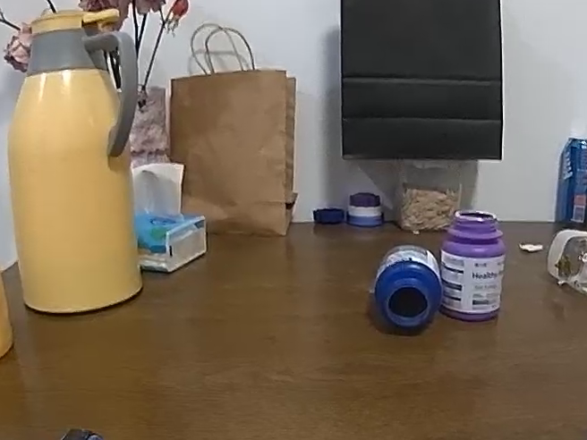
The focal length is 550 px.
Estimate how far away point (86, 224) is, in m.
0.504
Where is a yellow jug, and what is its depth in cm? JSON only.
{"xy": [71, 187], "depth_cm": 48.5}
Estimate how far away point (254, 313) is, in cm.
54.0
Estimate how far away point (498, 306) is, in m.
0.571
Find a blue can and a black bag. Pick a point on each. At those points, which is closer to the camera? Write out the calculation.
Blue can: pixel (409, 275), depth ≈ 48.3 cm
Black bag: pixel (419, 21), depth ≈ 77.3 cm
Comparison: 48.3 < 77.3
Answer: blue can
